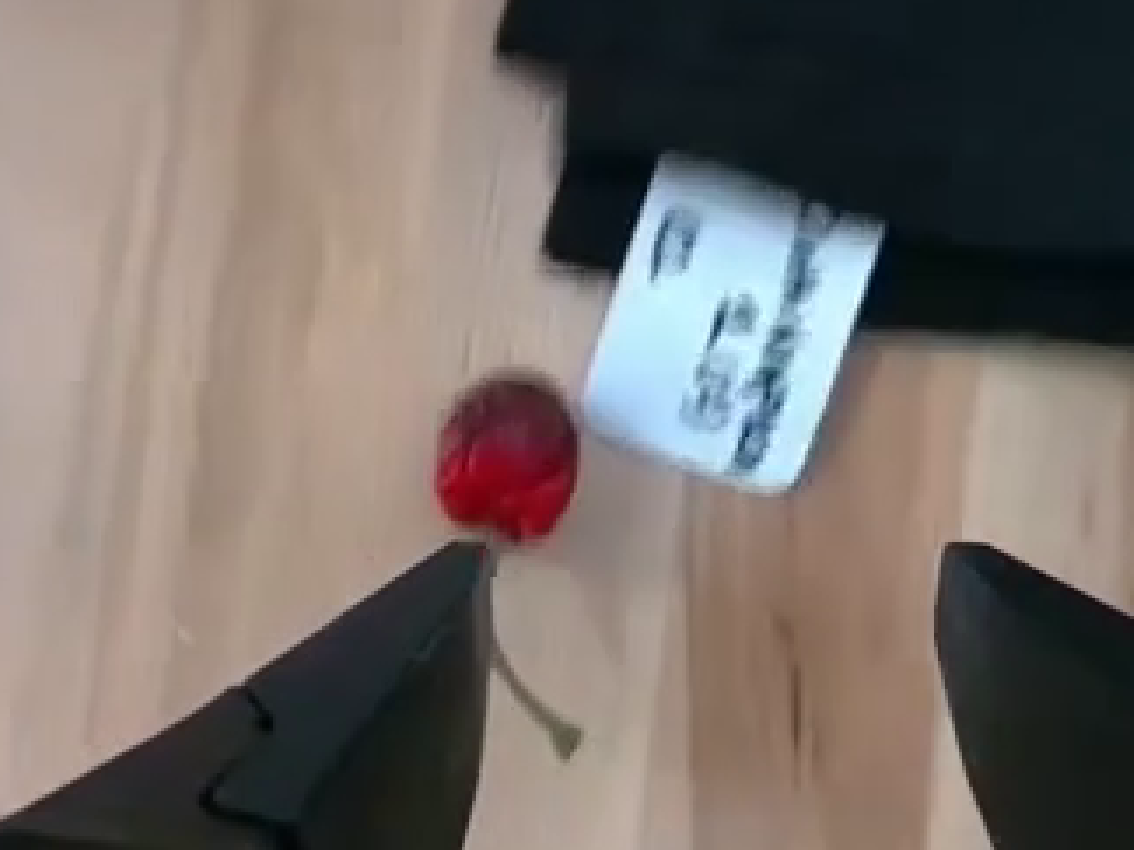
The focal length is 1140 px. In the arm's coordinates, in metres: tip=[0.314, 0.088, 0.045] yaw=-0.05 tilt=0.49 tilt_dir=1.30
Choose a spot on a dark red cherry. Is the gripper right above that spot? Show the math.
Dark red cherry: pixel (512, 459)
Spot straight below the gripper: (656, 584)
Error right in the image: about -0.022 m
Error up in the image: about 0.017 m
Image right, in the arm's axes = (cos(yaw), sin(yaw)) = (cos(-0.05), sin(-0.05)) = (0.999, -0.050)
Image up, in the arm's axes = (-sin(yaw), cos(yaw)) = (0.050, 0.999)
Move = error right * image right + error up * image up = -0.022 * (0.999, -0.050) + 0.017 * (0.050, 0.999) = (-0.021, 0.018) m
Target = tip + move = (0.314, 0.088) + (-0.021, 0.018) = (0.293, 0.106) m
Distance to move = sqrt((-0.021)^2 + 0.018^2) = 0.028 m
Lined up (within 0.02 m)? 0.028 >= 0.02, so no
